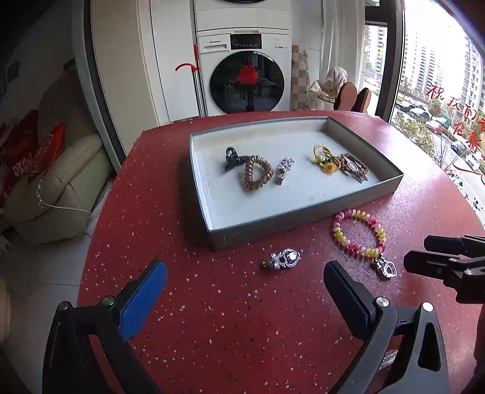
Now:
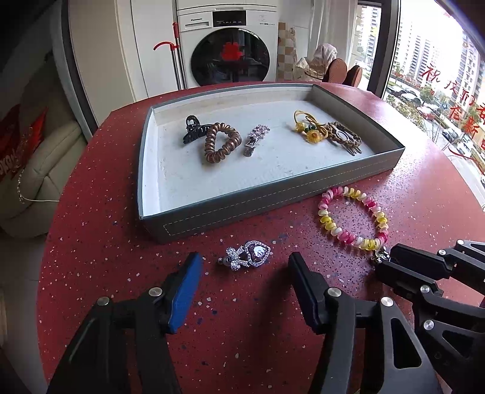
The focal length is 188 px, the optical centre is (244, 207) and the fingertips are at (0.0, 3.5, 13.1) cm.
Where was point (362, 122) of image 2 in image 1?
[369, 153]
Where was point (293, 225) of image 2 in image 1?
[314, 238]
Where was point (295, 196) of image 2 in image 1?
[316, 217]
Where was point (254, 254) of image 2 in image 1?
[289, 258]
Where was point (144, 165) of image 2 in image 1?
[198, 188]
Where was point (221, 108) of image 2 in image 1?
[250, 139]
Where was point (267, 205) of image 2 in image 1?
[296, 223]
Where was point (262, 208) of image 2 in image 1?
[292, 226]
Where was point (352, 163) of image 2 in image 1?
[359, 191]
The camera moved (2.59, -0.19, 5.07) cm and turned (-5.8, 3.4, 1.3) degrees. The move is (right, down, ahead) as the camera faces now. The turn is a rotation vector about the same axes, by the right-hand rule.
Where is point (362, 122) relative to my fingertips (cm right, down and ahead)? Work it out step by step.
In image 1: (369, 153)
Lens distortion: too large to triangulate
Estimated depth ≈ 21.5 cm
Right of the camera ≈ 17.4 cm
Down from the camera ≈ -12.5 cm
From the fingertips = (right, down, depth) - fingertips = (17.4, -12.5, 21.5) - (0.0, 3.5, 13.1) = (17.4, -16.0, 8.4) cm
Between the fingers? no
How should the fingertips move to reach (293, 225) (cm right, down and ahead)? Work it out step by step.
In image 1: (314, 238)
Lens distortion: small
Without the rotation = (314, 238) rotated by (5.8, -3.4, -1.3) degrees = (301, 217)
Shift in x = 301 - 293 = 8 px, too small to triangulate
Estimated depth ≈ 14.4 cm
Right of the camera = (x - centre x) · depth / focal length = (293 - 244) · 14.4 / 188 = 3.8 cm
Down from the camera = (y - centre y) · depth / focal length = (225 - 207) · 14.4 / 188 = 1.4 cm
From the fingertips = (right, down, depth) - fingertips = (3.8, 1.4, 14.4) - (0.0, 3.5, 13.1) = (3.8, -2.1, 1.3) cm
Between the fingers? no
